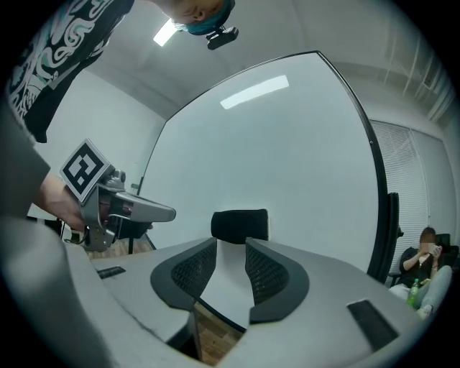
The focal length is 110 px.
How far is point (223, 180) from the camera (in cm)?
25.5
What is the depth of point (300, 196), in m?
0.156
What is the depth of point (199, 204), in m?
0.279
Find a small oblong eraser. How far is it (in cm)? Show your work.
Position in the image: (239, 224)
Edges: (239, 210), (240, 244)
Size in the image = √((240 − 239)² + (244 − 210)²) = 34 px
Real size ≈ 5.3 cm
Distance = focal length × real size ÷ size in the image = 110 × 5.3 ÷ 34 = 17.1 cm
